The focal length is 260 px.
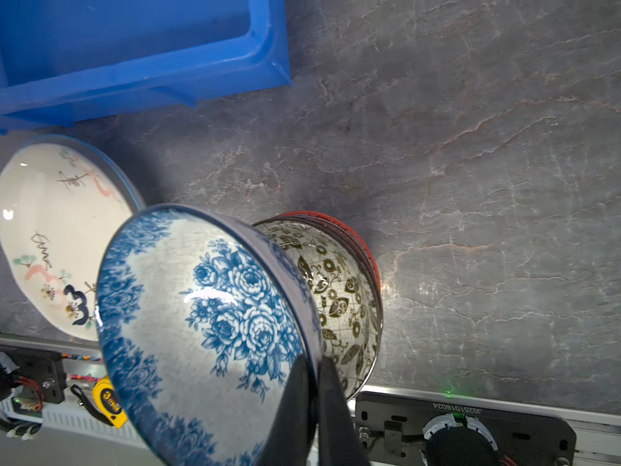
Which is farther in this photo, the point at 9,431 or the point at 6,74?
the point at 9,431

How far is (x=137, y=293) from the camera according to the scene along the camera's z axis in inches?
5.43

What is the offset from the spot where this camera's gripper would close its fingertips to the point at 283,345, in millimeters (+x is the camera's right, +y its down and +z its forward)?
(-13, 8, 45)

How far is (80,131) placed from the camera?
0.966 ft

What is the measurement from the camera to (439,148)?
22.5 centimetres

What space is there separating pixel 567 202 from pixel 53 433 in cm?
69.6

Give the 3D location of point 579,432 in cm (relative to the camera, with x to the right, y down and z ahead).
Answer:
(25.0, 17.4, 24.9)

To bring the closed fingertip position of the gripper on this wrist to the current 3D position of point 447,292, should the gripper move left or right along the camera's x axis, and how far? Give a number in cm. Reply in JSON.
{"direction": "right", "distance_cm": 12.9}

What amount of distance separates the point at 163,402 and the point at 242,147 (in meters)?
0.203

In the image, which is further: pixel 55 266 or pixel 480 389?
pixel 55 266

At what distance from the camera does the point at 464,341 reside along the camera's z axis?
0.831 ft

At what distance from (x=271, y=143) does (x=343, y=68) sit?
89 millimetres

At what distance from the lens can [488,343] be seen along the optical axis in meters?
0.249

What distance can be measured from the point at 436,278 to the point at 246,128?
0.741ft

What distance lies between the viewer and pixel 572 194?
0.697 ft

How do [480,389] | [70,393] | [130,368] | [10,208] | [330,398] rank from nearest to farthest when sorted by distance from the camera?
1. [330,398]
2. [130,368]
3. [480,389]
4. [10,208]
5. [70,393]

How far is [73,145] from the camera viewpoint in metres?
0.243

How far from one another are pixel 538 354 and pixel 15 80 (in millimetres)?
604

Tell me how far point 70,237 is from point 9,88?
0.154 metres

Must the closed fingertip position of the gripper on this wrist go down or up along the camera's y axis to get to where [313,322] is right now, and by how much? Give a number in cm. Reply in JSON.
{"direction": "up", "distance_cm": 1.8}

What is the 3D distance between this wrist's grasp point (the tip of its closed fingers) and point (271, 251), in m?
0.043

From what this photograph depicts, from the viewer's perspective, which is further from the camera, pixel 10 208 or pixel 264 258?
pixel 10 208

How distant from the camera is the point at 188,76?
16.5 cm

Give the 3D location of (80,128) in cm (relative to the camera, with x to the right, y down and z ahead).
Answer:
(-26.1, -11.2, 29.4)

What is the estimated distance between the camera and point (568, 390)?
0.243m

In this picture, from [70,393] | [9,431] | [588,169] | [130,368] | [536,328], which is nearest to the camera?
[130,368]

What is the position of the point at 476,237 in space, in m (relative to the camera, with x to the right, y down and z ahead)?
(0.147, 0.004, 0.233)
